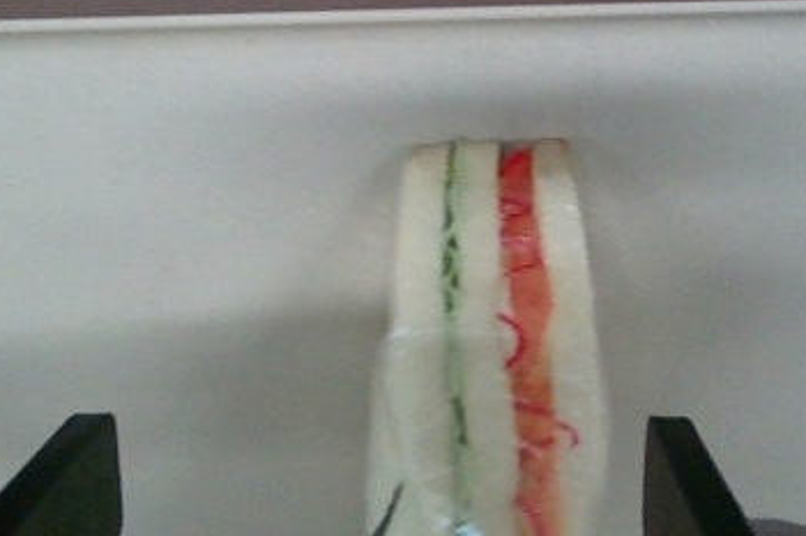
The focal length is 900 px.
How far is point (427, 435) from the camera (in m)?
0.22
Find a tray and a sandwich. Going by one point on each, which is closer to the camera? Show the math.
Tray: pixel (61, 224), depth ≈ 26.2 cm
Sandwich: pixel (487, 408), depth ≈ 21.8 cm
Comparison: 21.8 < 26.2
Closer: sandwich
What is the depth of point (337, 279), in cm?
27.0
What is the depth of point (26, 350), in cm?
26.9
